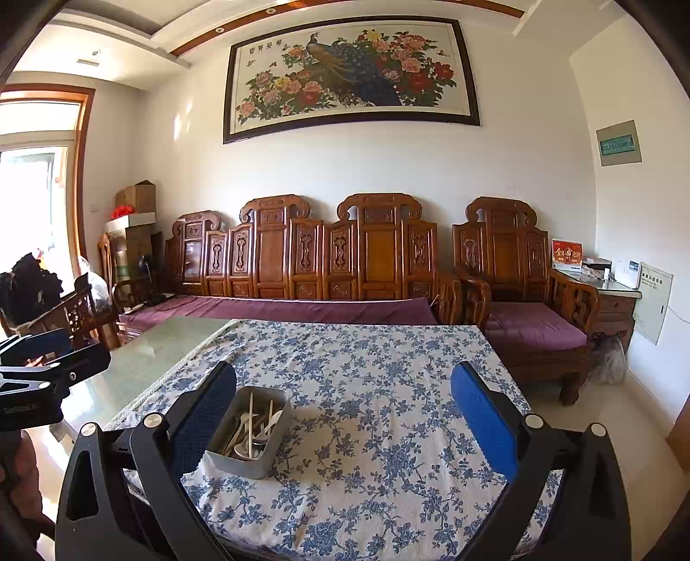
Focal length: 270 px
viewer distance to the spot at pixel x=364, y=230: 1.59 m
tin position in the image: x=248, y=458
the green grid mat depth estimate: No green grid mat in view
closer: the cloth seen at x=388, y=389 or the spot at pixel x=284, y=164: The cloth seen at x=388, y=389
